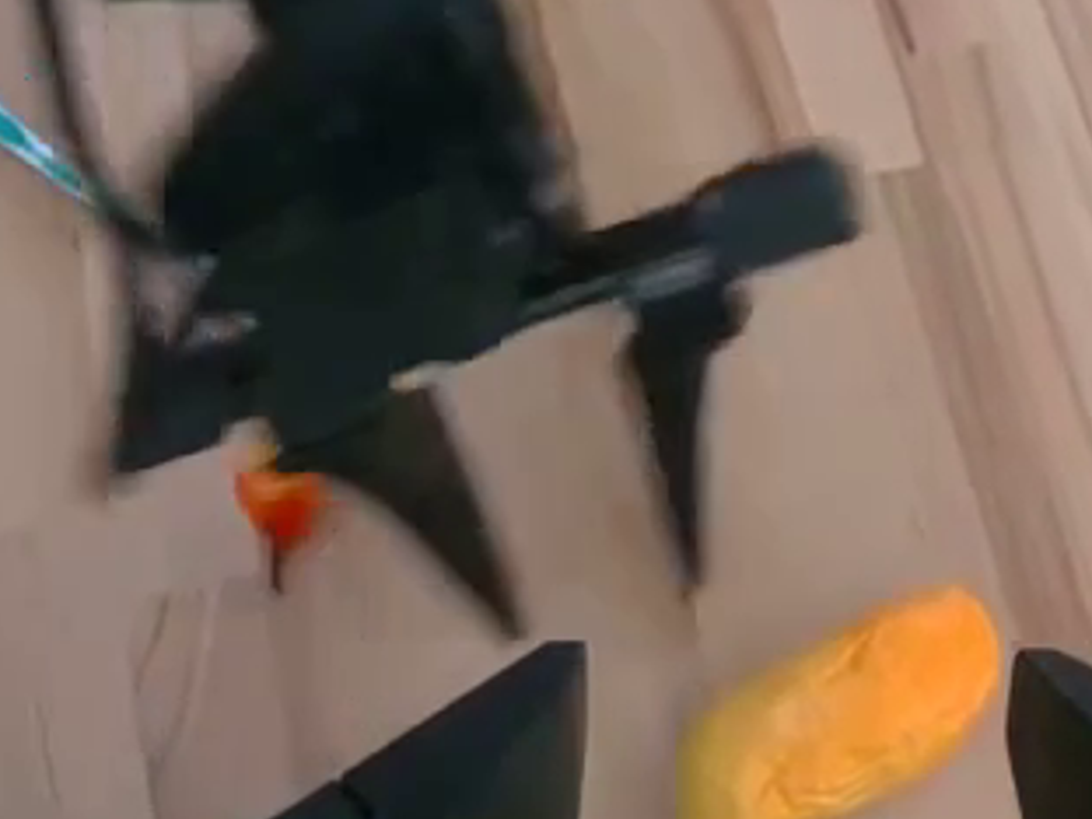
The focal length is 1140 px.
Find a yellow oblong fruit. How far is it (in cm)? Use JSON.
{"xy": [838, 729], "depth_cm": 34.3}
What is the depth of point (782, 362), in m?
0.424
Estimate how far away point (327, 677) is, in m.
0.380
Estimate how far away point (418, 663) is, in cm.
38.4
